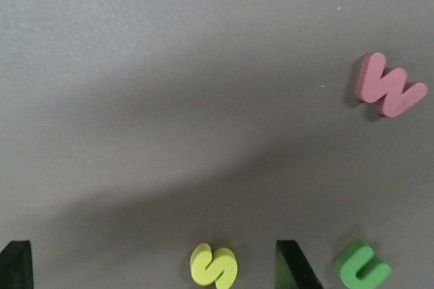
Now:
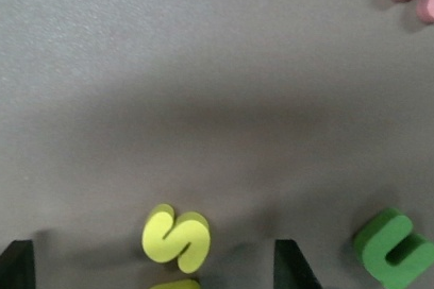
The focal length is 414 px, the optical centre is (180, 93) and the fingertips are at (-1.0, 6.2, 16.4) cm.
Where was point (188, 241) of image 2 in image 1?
[222, 269]
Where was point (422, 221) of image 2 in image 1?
[380, 249]
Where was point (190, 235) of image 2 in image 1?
[224, 265]
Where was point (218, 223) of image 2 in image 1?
[242, 254]
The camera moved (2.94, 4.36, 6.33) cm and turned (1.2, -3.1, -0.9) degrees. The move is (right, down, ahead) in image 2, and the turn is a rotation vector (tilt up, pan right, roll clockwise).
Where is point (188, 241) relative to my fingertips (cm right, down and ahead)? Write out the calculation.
Match in image 1: (222, 269)
Lens distortion: small
Without the rotation = (222, 269) rotated by (-1.2, 3.1, 0.9) degrees = (242, 281)
Disparity in x = 242 − 188 = 54 px
Pixels from centre = 242 − 180 = 62 px
Depth = (focal length × move right − pixels from centre × move ahead) ÷ disparity = (414 × 2.94 − 62 × 6.33) ÷ 54 = (1217.16 − 392.46) ÷ 54 = 824.7 ÷ 54 = 15.3 cm
Right of the camera = (x − centre x) × depth ÷ focal length = (188 − 180) × 15.3 ÷ 414 = 0.3 cm
Down from the camera = (y − centre y) × depth ÷ focal length = (241 − 93) × 15.3 ÷ 414 = 5.5 cm
Offset = (right, down, depth) − fingertips = (0.3, 5.5, 15.3) − (-1.0, 6.2, 16.4) = (1.3, -0.7, -1.1) cm
Is that point where the fingertips would close? yes
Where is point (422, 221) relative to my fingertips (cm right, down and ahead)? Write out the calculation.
Match in image 1: (380, 249)
Lens distortion: small
Without the rotation = (380, 249) rotated by (-1.2, 3.1, 0.9) degrees = (408, 267)
Disparity in y = 267 − 221 = 46 px
Pixels from centre = 267 − 93 = 174 px
Depth = (focal length × move down − pixels from centre × move ahead) ÷ disparity = (414 × 4.36 − 174 × 6.33) ÷ 46 = (1805.04 − 1101.42) ÷ 46 = 703.62 ÷ 46 = 15.3 cm
Right of the camera = (x − centre x) × depth ÷ focal length = (422 − 180) × 15.3 ÷ 414 = 8.9 cm
Down from the camera = (y − centre y) × depth ÷ focal length = (221 − 93) × 15.3 ÷ 414 = 4.7 cm
Offset = (right, down, depth) − fingertips = (8.9, 4.7, 15.3) − (-1.0, 6.2, 16.4) = (9.9, -1.5, -1.1) cm
Is that point where the fingertips would close? no
